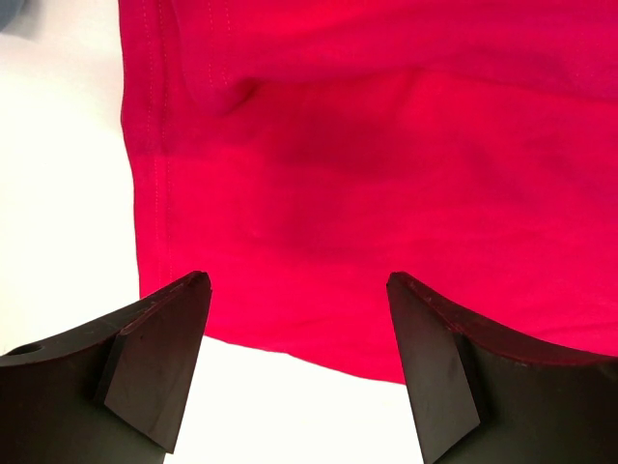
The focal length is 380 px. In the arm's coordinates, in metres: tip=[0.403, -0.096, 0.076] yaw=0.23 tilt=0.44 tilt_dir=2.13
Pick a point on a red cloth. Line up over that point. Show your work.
Red cloth: at (323, 145)
Where the gripper would land: (317, 216)
Gap right in the image ~ 0.003 m
Gap up in the image ~ 0.039 m
Image right, in the arm's axes = (cos(yaw), sin(yaw)) = (cos(0.23), sin(0.23)) = (0.974, 0.228)
Image up, in the arm's axes = (-sin(yaw), cos(yaw)) = (-0.228, 0.974)
Move = gap right * image right + gap up * image up = 0.003 * (0.974, 0.228) + 0.039 * (-0.228, 0.974) = (-0.006, 0.039) m
New position = tip + move = (0.403, -0.096) + (-0.006, 0.039) = (0.397, -0.057) m
Length of the move = sqrt((-0.006)**2 + 0.039**2) = 0.039 m
Lined up to begin with (within 0.02 m)? 0.039 >= 0.02, so no
